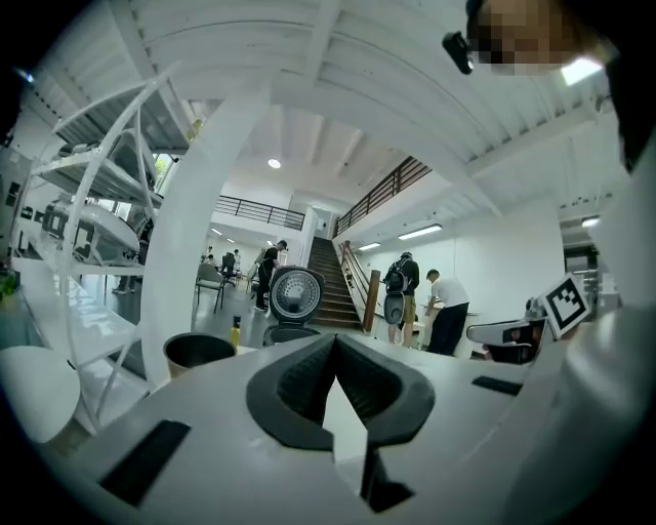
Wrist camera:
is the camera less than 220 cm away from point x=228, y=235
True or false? False.
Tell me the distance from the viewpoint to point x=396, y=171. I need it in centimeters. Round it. Point x=396, y=171 lies at roughly 321 cm from the camera.
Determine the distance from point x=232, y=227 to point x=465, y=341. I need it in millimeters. The distance of point x=232, y=227 from point x=465, y=341 is about 7369 mm.
